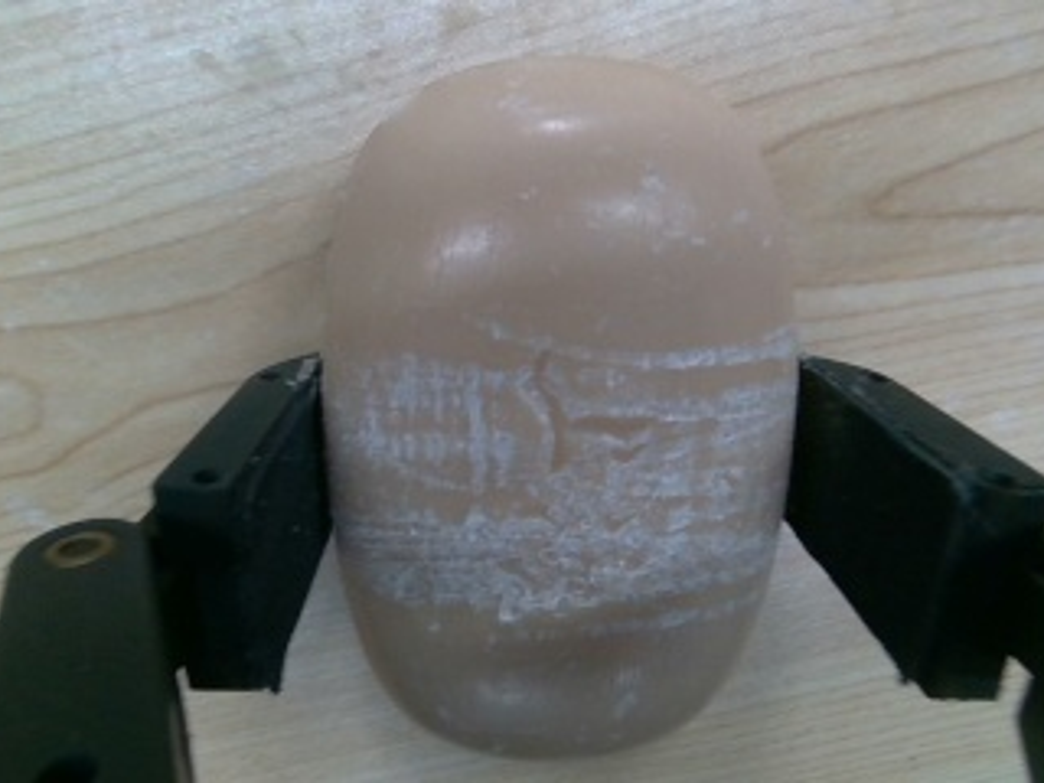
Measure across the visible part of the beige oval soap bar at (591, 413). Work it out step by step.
Actual size ~ 5.4 cm
Edge pixels: (323, 396), (792, 426)
Size in pixels = sqrt((792 - 323)**2 + (426 - 396)**2) = 470 px
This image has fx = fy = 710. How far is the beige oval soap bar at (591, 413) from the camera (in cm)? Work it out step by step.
Distance = focal length * actual size / size in pixels = 710 * 5.4 / 470 = 8.2 cm
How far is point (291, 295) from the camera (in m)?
0.098
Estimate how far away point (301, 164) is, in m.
0.094
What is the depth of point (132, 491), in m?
0.105
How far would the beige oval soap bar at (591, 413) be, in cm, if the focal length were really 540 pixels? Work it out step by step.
Distance = focal length * actual size / size in pixels = 540 * 5.4 / 470 = 6.2 cm
